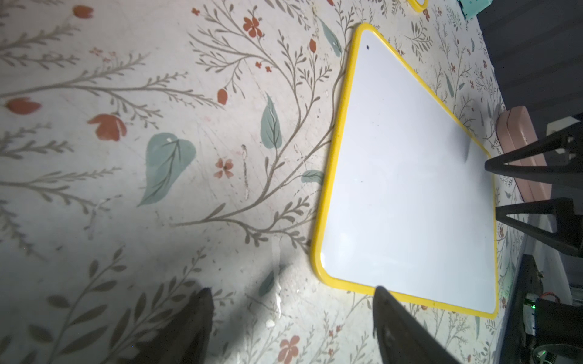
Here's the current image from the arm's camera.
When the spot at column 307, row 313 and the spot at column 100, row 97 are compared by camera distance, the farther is the spot at column 307, row 313.
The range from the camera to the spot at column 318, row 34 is 15.6 cm.
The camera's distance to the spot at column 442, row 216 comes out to 21.8 cm.
